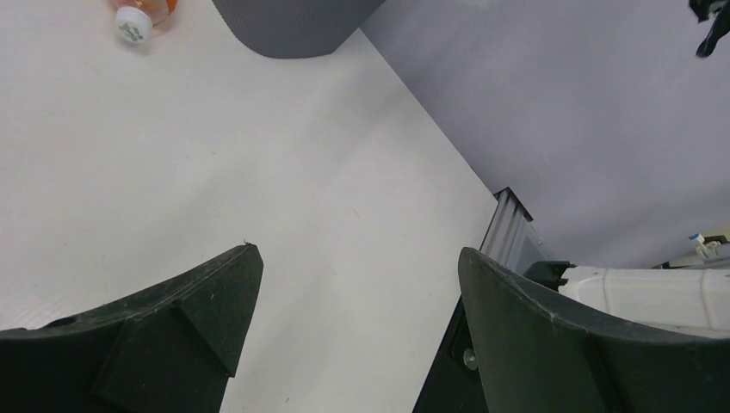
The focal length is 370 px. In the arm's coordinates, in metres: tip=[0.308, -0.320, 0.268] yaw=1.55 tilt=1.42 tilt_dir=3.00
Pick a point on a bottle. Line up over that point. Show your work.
Bottle: at (140, 17)
Where the gripper would land: (193, 336)
Gap right in the picture: about -0.125 m
Gap up in the picture: about 0.280 m
Picture right, in the arm's axes = (cos(yaw), sin(yaw)) = (cos(1.55), sin(1.55)) = (0.021, 1.000)
Picture up, in the arm's axes = (-sin(yaw), cos(yaw)) = (-1.000, 0.021)
Move = gap right * picture right + gap up * picture up = -0.125 * (0.021, 1.000) + 0.280 * (-1.000, 0.021) = (-0.283, -0.119) m
Target = tip + move = (0.308, -0.320) + (-0.283, -0.119) = (0.025, -0.439) m
Length of the move = sqrt((-0.283)^2 + (-0.119)^2) = 0.307 m
Lined up already (within 0.02 m)? 0.307 >= 0.02, so no
